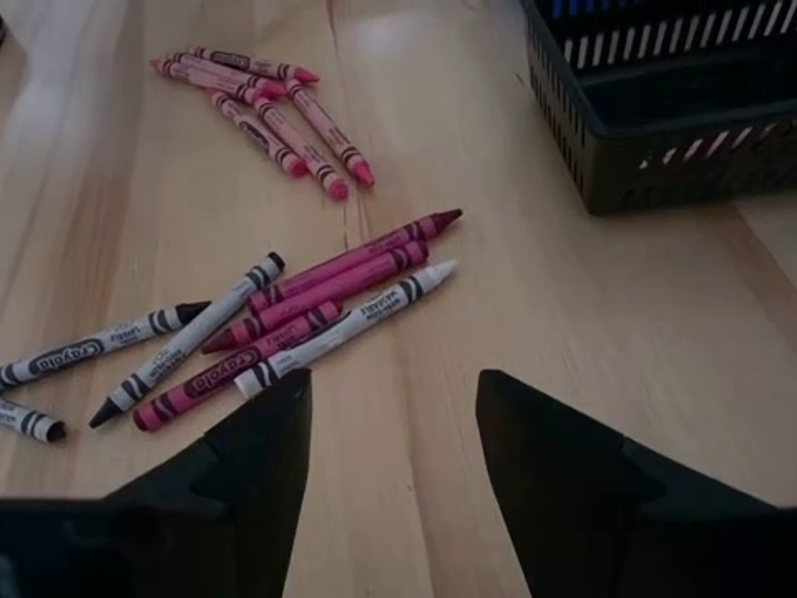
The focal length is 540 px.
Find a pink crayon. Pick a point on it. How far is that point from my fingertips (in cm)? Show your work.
Where the fingertips would meet: pixel (400, 398), depth ≈ 11.0 cm
Pink crayon: pixel (392, 263), depth ≈ 20.4 cm
Ahead = object depth − fingertip depth = 20.4 − 11.0 = 9.4 cm
Right of the fingertips ≈ 0.6 cm
Down from the fingertips ≈ -3.4 cm
Distance = √(ahead² + right² + down²) = √(9.4² + 0.6² + (-3.4)²) = 10.0 cm
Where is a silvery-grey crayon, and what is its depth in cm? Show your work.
Position in the image: (156, 367)
Edges: (90, 427), (280, 258)
Size in pixels = √((280 − 90)² + (427 − 258)²) = 254 px
Physical size ≈ 9.1 cm
Depth = focal length × physical size ÷ size in pixels = 540 × 9.1 ÷ 254 = 19.3 cm
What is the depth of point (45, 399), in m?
0.200
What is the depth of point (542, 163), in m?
0.229
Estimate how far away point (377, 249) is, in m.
0.208
